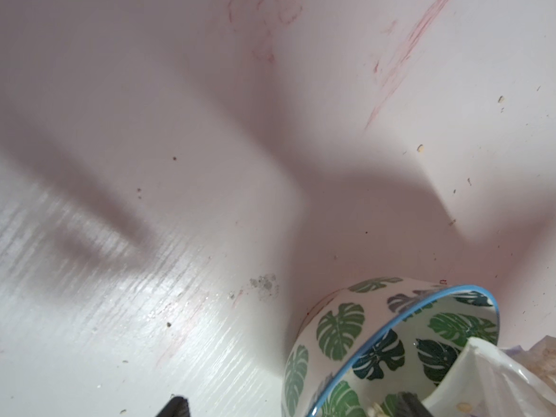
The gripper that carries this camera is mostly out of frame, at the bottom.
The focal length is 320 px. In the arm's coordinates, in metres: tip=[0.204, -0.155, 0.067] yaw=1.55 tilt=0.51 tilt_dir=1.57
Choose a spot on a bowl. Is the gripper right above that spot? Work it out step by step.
Bowl: pixel (338, 336)
Going straight down, the gripper lands at: (228, 299)
Error right in the picture ≈ 0.029 m
Error up in the picture ≈ 0.001 m
Picture right, in the arm's axes = (cos(yaw), sin(yaw)) = (cos(1.55), sin(1.55)) = (0.021, 1.000)
Picture up, in the arm's axes = (-sin(yaw), cos(yaw)) = (-1.000, 0.021)
Move = error right × picture right + error up × picture up = 0.029 × (0.021, 1.000) + 0.001 × (-1.000, 0.021) = (0.000, 0.029) m
New position = tip + move = (0.204, -0.155) + (0.000, 0.029) = (0.204, -0.126) m
Distance to move = √(0.000² + 0.029²) = 0.029 m
Lined up (within 0.02 m)? 0.029 ≥ 0.02, so no
